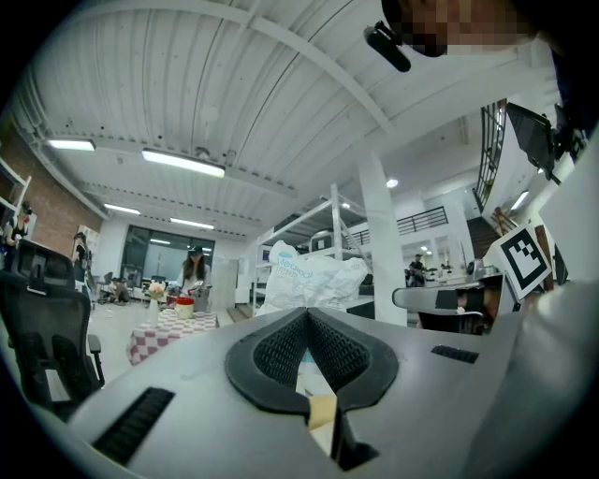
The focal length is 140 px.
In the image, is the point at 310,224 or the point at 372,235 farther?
the point at 310,224

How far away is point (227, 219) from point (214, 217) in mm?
376

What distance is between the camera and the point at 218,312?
3883 mm

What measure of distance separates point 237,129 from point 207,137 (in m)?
0.392

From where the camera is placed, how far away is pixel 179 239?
4.085 m

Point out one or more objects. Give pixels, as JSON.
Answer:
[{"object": "bag", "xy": [314, 278]}]

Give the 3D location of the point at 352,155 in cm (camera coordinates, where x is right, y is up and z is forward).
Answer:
(67.3, 114.8, 175.5)

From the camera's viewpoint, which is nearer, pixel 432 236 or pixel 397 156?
pixel 397 156

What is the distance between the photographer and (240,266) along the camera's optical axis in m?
4.961

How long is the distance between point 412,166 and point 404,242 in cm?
361.7

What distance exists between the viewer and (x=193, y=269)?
4.850 ft

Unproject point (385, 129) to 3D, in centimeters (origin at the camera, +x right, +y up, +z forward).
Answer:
(90.5, 121.4, 122.3)

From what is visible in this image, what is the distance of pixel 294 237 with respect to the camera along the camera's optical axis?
2.186 metres

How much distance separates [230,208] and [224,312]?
10.924ft

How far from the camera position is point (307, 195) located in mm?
2603

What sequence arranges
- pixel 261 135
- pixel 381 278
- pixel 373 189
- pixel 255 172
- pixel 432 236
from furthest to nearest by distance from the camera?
1. pixel 432 236
2. pixel 255 172
3. pixel 261 135
4. pixel 373 189
5. pixel 381 278

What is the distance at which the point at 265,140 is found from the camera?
1.665 meters

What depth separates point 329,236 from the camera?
1.328 meters
